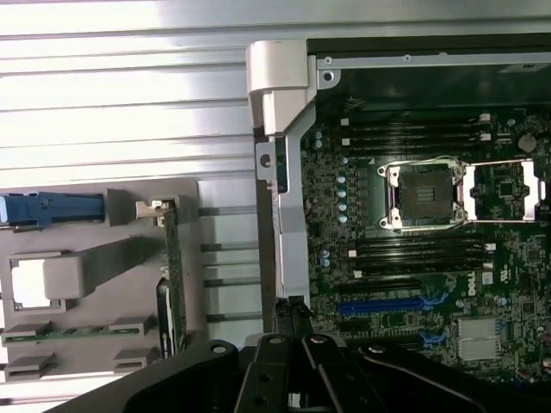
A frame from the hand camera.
In terms of distance to the camera, between the point at [355, 67] and the point at [378, 195] the larger belongs to the point at [378, 195].
Measured in 3D, the distance from the point at [180, 68] to the point at [258, 77] is 20.0 cm.
Measured from the camera, the point at [133, 274] is 37.1 cm away.
